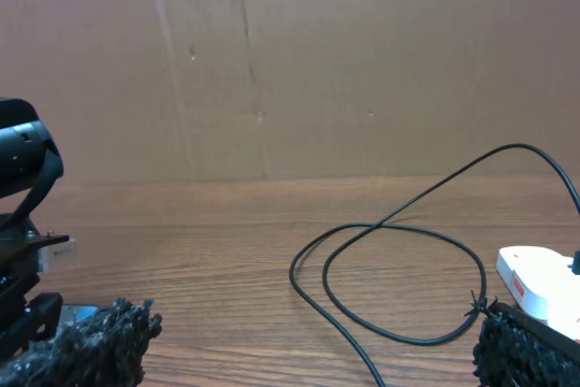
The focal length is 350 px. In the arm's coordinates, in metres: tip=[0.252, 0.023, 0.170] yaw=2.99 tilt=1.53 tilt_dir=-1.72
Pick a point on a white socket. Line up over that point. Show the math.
White socket: pixel (545, 275)
Spot straight below the gripper: below the image
Error right in the image: about 0.194 m
Error up in the image: about 0.177 m
Image right, in the arm's axes = (cos(yaw), sin(yaw)) = (cos(2.99), sin(2.99)) = (-0.989, 0.151)
Image up, in the arm's axes = (-sin(yaw), cos(yaw)) = (-0.151, -0.989)
Move = error right * image right + error up * image up = 0.194 * (-0.989, 0.151) + 0.177 * (-0.151, -0.989) = (-0.219, -0.146) m
Target = tip + move = (0.252, 0.023) + (-0.219, -0.146) = (0.033, -0.123) m
Distance to move = sqrt((-0.219)^2 + (-0.146)^2) = 0.263 m
Lined up before moving (within 0.02 m)? 0.263 >= 0.02, so no
